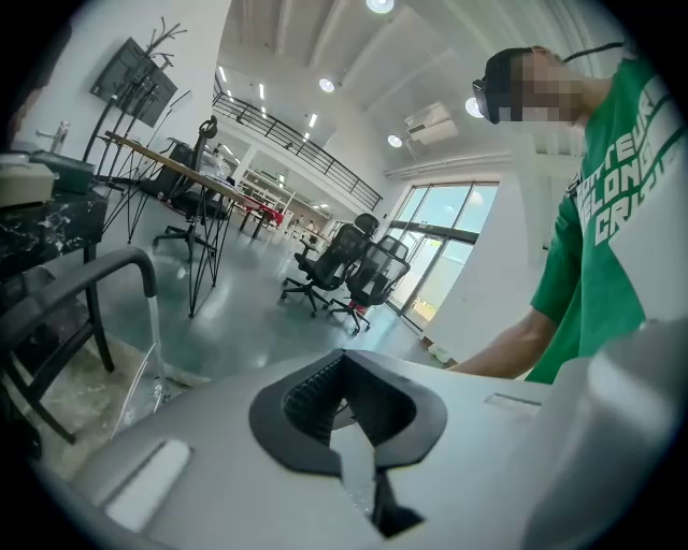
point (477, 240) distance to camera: 112.0 inches.
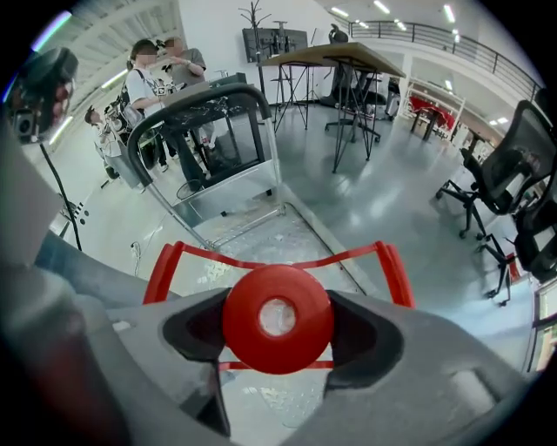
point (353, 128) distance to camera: 42.2 inches.
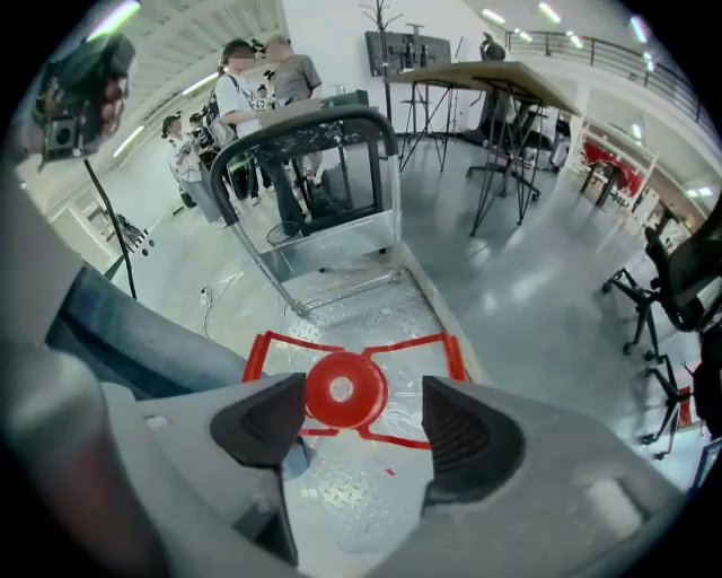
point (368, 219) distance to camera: 20.2 inches.
